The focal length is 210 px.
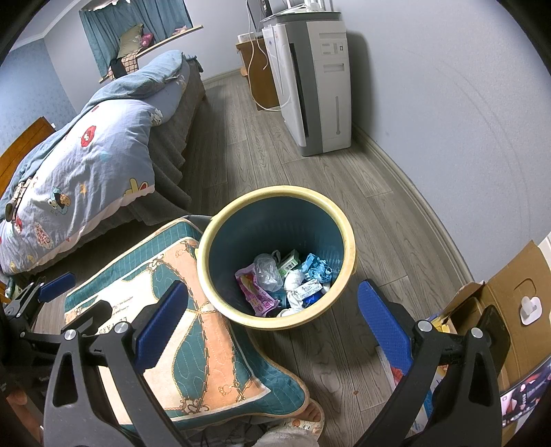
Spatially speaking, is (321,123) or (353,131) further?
(353,131)

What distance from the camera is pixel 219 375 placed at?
0.807 feet

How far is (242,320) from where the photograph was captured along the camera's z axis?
0.266 m

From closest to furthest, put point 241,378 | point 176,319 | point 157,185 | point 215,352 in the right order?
1. point 176,319
2. point 241,378
3. point 215,352
4. point 157,185

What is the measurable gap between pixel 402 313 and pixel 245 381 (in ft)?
0.872

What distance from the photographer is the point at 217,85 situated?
6.875 feet

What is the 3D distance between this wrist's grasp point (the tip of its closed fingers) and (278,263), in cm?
39.4

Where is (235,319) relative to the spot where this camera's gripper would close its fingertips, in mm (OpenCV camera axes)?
(-53, 94, 139)

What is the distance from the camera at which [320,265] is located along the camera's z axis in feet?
1.489

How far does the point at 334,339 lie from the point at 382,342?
1.468 feet

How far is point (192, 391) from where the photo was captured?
234mm

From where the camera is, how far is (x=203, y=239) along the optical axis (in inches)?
14.21

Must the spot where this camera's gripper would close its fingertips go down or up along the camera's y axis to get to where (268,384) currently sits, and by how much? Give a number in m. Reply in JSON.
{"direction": "down", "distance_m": 0.207}

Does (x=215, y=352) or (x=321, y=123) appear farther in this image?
(x=321, y=123)

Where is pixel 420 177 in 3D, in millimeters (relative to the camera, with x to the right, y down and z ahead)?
(453, -147, 524)

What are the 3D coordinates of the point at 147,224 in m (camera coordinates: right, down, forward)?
(-0.409, -0.004, 0.605)

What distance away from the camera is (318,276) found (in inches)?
17.64

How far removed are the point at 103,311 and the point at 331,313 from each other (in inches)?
19.35

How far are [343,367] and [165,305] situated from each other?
1.601 feet

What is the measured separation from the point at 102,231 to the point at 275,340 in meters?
0.748

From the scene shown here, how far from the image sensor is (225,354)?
265 mm

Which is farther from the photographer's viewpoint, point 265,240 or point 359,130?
point 359,130

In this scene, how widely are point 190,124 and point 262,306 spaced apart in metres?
1.093

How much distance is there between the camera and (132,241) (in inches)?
30.92

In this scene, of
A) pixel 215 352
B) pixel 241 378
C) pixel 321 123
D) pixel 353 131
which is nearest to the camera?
pixel 241 378

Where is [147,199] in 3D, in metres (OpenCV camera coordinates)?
(-0.387, -0.079, 0.571)

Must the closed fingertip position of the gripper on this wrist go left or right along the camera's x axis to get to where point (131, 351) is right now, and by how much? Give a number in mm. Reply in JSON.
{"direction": "left", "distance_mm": 54}
